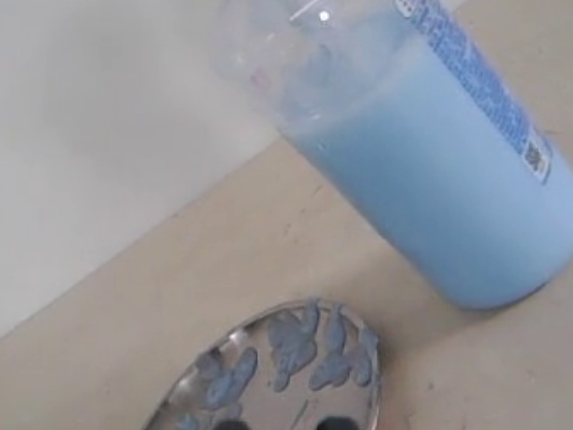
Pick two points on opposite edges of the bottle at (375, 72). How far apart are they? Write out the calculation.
Physical size ≈ 8.2 cm
Edges: (295, 146), (446, 7)
Size in the image = √((446 − 295)² + (146 − 7)²) = 205 px
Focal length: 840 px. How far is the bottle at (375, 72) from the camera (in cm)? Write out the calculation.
Distance = focal length × physical size / size in the image = 840 × 8.2 / 205 = 33.6 cm
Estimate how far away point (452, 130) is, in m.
0.34
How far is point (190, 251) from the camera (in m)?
0.72
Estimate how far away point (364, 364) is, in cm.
42.9
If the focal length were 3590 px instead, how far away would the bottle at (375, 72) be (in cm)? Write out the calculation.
Distance = focal length × physical size / size in the image = 3590 × 8.2 / 205 = 143.6 cm
